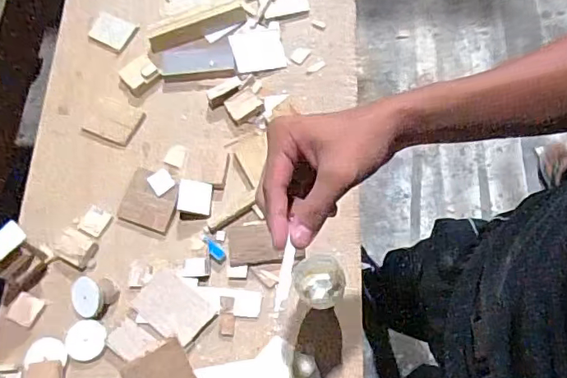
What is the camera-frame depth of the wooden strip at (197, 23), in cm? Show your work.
Edges: (148, 40), (245, 9)
Physical size across the view ≈ 17.2 cm
Apparent size = √((245 - 148)² + (40 - 9)²) = 102 px
Focal length ≈ 500 px
Distance = focal length · physical size / apparent size = 500 · 17.2 / 102 = 84.3 cm
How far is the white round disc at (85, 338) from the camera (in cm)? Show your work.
Edges: (64, 341), (106, 341)
Physical size across the view ≈ 5.9 cm
Apparent size = 106 - 64 = 42 px
Distance = focal length · physical size / apparent size = 500 · 5.9 / 42 = 70.2 cm
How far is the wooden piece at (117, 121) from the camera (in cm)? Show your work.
Edges: (89, 108), (137, 130)
Physical size across the view ≈ 8.6 cm
Apparent size = √((137 - 89)² + (130 - 108)²) = 53 px
Distance = focal length · physical size / apparent size = 500 · 8.6 / 53 = 81.1 cm
